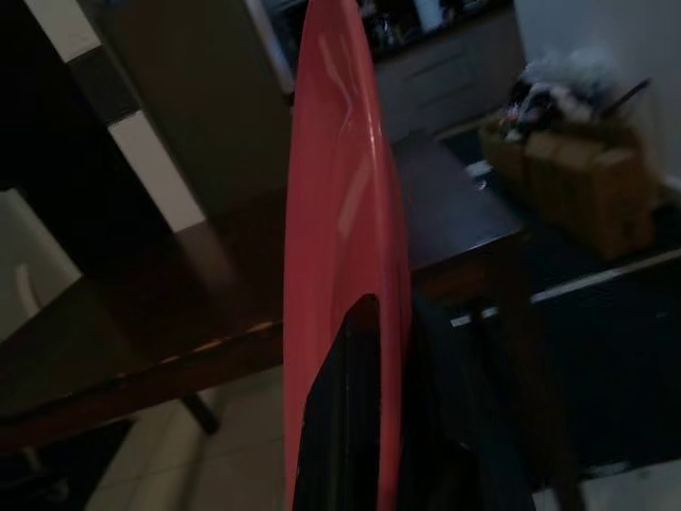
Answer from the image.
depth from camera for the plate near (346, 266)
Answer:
Close to 15.5 centimetres.
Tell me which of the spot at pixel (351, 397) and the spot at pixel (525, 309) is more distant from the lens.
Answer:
The spot at pixel (525, 309) is farther.
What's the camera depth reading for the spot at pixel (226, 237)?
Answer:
I'd estimate 86.9 centimetres.
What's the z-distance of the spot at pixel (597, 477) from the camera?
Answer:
Its depth is about 79.0 centimetres.
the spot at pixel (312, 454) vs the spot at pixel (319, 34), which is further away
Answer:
The spot at pixel (319, 34) sits farther back.
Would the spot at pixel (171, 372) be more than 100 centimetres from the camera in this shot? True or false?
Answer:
False.
